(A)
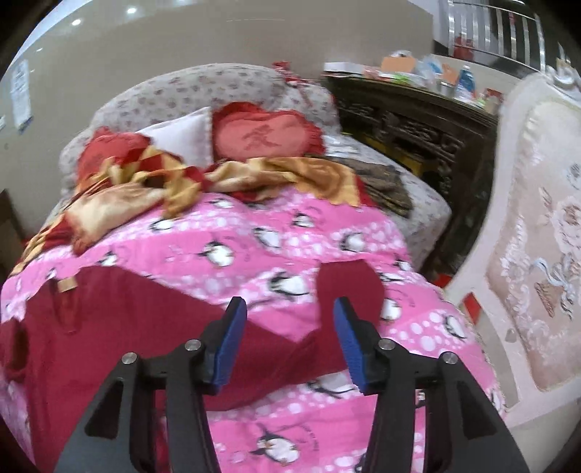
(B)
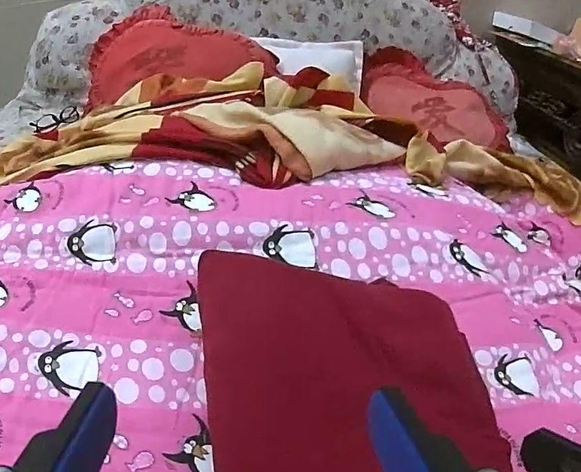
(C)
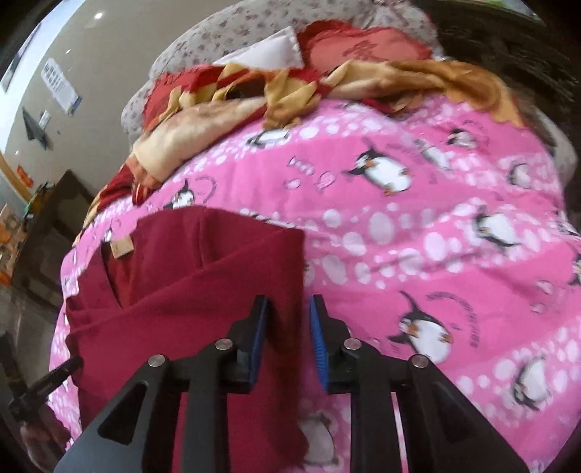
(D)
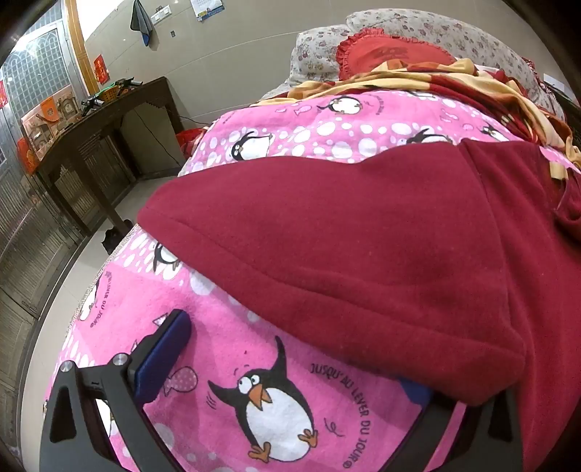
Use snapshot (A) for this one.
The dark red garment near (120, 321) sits 20.8 centimeters from the camera.
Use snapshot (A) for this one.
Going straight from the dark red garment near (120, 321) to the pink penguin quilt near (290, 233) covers 32.4 centimeters.
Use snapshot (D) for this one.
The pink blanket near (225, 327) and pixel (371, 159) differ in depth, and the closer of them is the pink blanket near (225, 327).
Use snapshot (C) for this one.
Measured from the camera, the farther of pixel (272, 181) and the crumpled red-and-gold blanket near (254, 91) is the crumpled red-and-gold blanket near (254, 91).
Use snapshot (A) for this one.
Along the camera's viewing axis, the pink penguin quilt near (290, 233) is 42.3 centimeters out.
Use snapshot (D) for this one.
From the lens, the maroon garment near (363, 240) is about 9.4 centimeters away.
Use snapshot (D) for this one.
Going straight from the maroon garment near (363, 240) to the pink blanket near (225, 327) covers 7.7 centimeters.
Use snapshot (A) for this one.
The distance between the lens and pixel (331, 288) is 28.0 centimeters.
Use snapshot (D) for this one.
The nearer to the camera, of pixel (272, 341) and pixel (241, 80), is pixel (272, 341).
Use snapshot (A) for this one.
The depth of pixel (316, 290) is 28.7 centimeters.
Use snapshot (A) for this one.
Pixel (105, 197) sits 32.0 centimeters from the camera.
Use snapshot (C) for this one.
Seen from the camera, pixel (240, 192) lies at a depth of 18.9 centimeters.
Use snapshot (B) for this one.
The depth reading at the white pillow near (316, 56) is 95.2 centimeters.
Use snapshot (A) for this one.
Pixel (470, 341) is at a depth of 22.0 centimeters.
